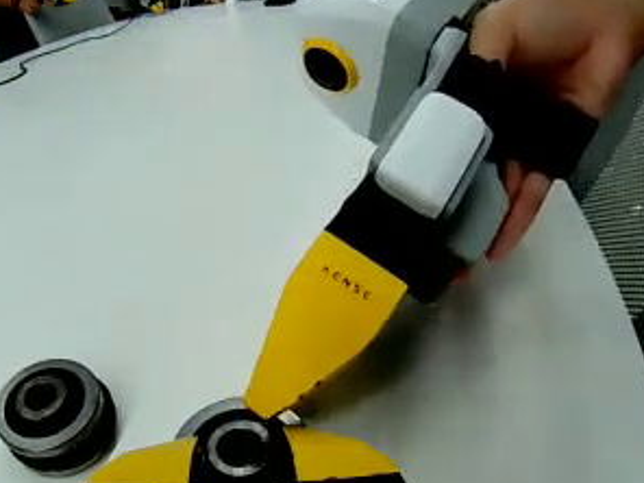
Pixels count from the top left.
Prompt: Camera-to-pixel (499,384) range? (in inches) Reply in plain English.
Response: Pixel (499,384) is at a depth of 6.3 inches.

Prompt: Camera-to-pixel (240,116) range? (in inches) Reply in plain English.
Response: Pixel (240,116) is at a depth of 15.6 inches.

Prompt: Camera-to-pixel (531,64) range? (in inches) Reply in plain English.
Response: Pixel (531,64) is at a depth of 5.9 inches.

Prompt: Camera-to-pixel (127,379) range? (in inches) Reply in plain English.
Response: Pixel (127,379) is at a depth of 6.3 inches.

Prompt: Camera-to-pixel (410,375) range? (in inches) Reply in plain English.
Response: Pixel (410,375) is at a depth of 6.6 inches.

Prompt: Camera-to-pixel (564,46) range? (in inches) Reply in plain English.
Response: Pixel (564,46) is at a depth of 5.6 inches.

Prompt: What's the range from the camera to pixel (201,51)? (in inches) Reply in plain English.
Response: The distance between the lens and pixel (201,51) is 26.4 inches.

